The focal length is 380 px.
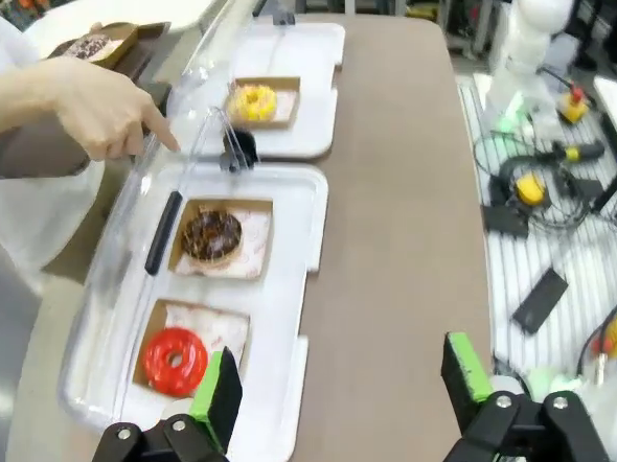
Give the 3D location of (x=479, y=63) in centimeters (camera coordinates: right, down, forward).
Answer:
(115.1, -113.5, 220.3)

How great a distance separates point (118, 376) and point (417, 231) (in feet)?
1.470

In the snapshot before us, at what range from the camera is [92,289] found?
1.202 feet

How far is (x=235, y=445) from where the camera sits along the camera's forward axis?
41.2cm

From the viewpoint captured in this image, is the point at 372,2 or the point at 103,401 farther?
the point at 372,2

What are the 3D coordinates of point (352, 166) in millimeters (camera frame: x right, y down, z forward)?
(75, -109, 630)

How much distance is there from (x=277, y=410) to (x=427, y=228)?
0.340m

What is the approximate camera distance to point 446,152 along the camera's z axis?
2.092 ft

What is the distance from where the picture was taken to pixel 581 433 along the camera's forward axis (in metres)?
0.073

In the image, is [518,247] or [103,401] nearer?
[103,401]

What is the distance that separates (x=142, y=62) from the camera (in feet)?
1.791

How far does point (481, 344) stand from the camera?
0.466m

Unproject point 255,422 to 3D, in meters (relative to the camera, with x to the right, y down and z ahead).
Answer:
(-0.066, 0.239, 0.427)

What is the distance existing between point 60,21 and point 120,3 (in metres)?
0.385

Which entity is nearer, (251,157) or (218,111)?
(218,111)

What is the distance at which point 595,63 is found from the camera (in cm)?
219.2

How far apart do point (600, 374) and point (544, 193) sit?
403 millimetres

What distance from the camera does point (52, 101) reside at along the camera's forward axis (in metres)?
0.293

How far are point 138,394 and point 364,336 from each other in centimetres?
31.6

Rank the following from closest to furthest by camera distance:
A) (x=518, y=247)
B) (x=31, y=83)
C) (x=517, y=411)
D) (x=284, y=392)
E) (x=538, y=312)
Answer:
1. (x=517, y=411)
2. (x=31, y=83)
3. (x=284, y=392)
4. (x=538, y=312)
5. (x=518, y=247)

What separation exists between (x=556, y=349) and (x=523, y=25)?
2.261 ft

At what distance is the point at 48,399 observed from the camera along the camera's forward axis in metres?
1.151

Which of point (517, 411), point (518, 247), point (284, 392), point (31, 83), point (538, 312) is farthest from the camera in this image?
point (518, 247)
